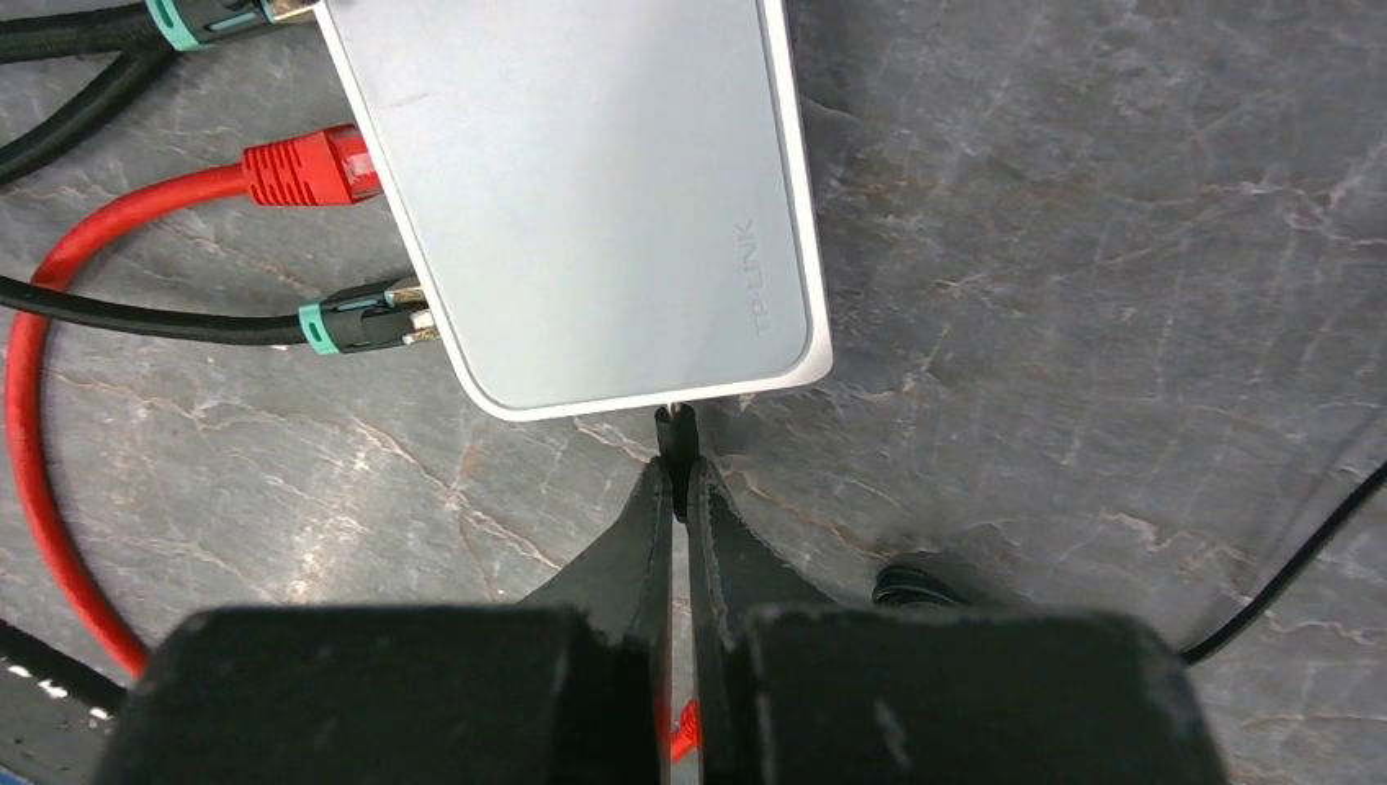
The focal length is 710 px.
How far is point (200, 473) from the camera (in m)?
0.185
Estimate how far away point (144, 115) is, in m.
0.148
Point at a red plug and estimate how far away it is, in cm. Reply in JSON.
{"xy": [309, 170], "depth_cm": 13.2}
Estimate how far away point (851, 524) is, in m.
0.158
